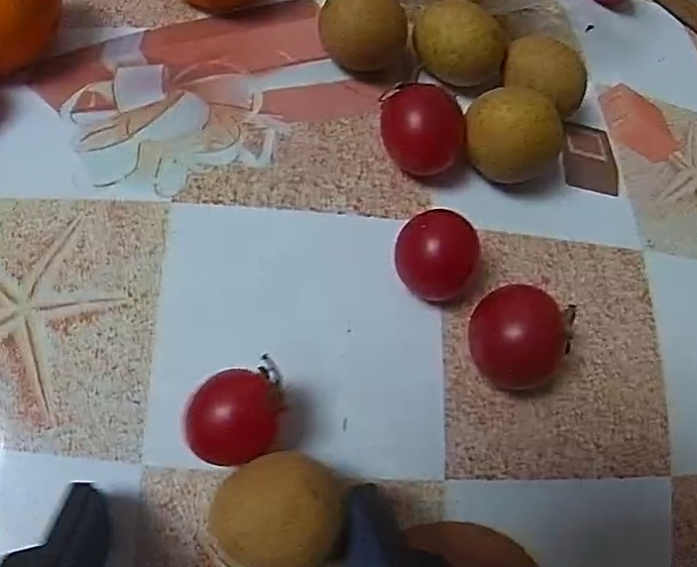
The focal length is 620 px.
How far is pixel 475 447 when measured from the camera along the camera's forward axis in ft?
0.446

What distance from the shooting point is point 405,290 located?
0.149 metres

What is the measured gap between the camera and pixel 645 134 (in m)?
0.190

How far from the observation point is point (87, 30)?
0.167m

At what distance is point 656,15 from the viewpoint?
225 millimetres

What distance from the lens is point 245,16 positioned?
178 mm

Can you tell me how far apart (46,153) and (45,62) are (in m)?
0.036

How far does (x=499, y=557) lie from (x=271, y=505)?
0.185 ft

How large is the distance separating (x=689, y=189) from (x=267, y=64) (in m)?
0.140

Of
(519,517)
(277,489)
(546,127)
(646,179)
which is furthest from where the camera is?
(646,179)

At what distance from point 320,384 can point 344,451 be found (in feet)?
0.051

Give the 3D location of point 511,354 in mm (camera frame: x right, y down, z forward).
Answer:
(35, 14, 130)

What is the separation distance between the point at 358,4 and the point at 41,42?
88 mm

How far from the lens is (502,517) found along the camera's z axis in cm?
13.1

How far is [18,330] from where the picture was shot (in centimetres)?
12.7

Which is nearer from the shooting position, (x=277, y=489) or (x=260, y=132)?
(x=277, y=489)

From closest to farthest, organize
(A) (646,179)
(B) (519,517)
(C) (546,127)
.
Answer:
(B) (519,517), (C) (546,127), (A) (646,179)

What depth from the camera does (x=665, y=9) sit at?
0.229 metres

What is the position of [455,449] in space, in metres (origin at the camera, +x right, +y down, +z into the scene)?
(0.025, 0.036, 0.135)

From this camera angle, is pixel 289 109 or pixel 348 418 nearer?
pixel 348 418

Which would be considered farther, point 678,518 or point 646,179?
point 646,179

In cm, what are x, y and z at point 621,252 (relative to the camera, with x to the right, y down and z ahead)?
(7.9, -1.0, 16.7)

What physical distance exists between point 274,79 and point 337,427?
9.8cm
